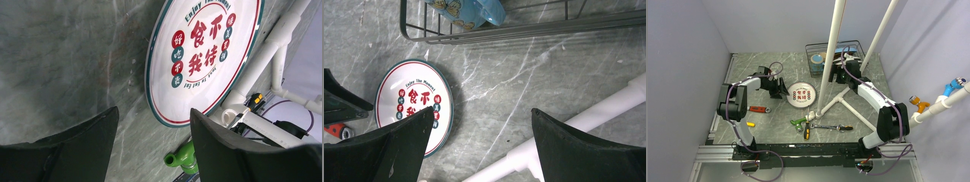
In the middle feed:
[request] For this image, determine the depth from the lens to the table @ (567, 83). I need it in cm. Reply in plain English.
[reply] The camera is 24.9 cm from the table @ (567, 83).
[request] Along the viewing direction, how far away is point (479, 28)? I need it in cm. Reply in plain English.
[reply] 29.8 cm, roughly.
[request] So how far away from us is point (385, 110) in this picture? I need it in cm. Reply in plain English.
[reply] Looks like 36.7 cm.
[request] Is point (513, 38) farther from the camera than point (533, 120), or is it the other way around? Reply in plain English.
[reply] Point (513, 38), by depth.
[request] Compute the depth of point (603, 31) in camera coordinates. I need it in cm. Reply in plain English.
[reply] 23.4 cm.
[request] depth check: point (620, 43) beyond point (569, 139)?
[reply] Yes
